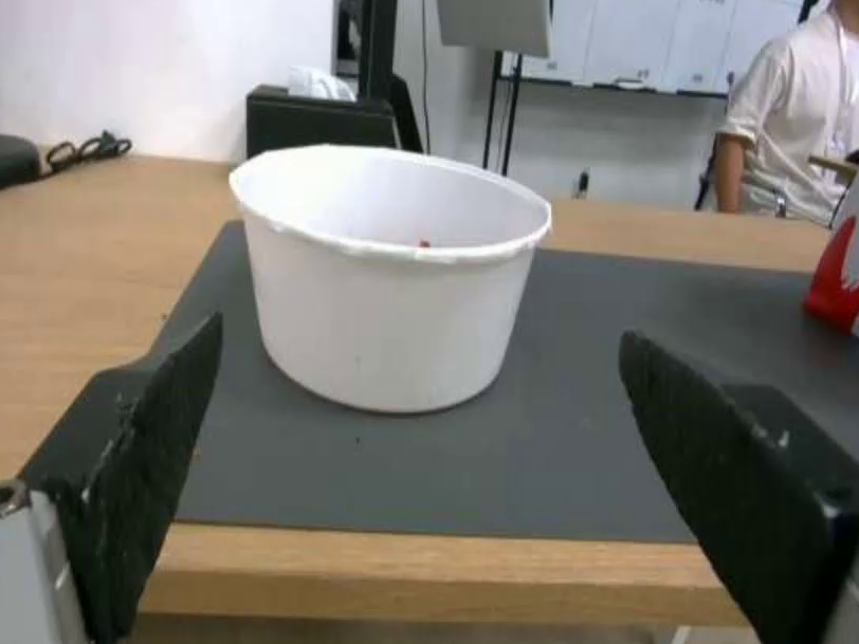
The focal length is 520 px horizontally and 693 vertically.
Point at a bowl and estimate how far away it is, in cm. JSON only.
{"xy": [390, 280], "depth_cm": 29.8}
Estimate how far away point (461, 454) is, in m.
0.33
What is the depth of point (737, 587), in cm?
8.9
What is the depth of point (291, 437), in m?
0.33
